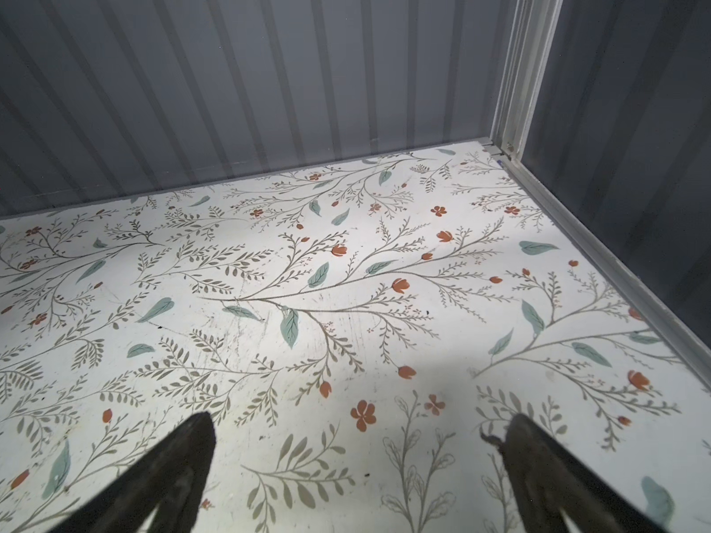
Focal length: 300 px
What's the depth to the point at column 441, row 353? 216 millimetres.
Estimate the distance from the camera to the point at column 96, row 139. 410 millimetres.
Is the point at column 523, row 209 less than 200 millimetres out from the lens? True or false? False.
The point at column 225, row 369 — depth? 227 millimetres.
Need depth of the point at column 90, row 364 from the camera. 244 millimetres.
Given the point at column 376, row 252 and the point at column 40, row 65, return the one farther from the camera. The point at column 40, row 65.
